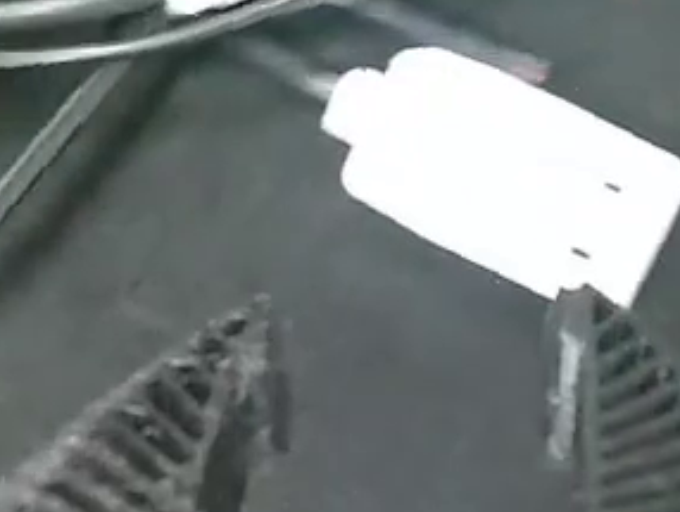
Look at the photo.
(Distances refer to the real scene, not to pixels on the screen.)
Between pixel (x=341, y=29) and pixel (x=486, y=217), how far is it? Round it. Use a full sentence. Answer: The distance separating pixel (x=486, y=217) and pixel (x=341, y=29) is roughly 5 cm.
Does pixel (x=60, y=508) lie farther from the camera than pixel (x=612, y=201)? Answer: No.
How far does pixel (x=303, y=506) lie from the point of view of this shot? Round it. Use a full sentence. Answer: The estimated depth of pixel (x=303, y=506) from the camera is 21 cm.
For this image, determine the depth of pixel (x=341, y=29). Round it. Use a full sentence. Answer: The camera is separated from pixel (x=341, y=29) by 19 cm.
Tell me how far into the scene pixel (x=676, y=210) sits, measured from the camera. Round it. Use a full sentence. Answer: Pixel (x=676, y=210) has a depth from the camera of 20 cm.
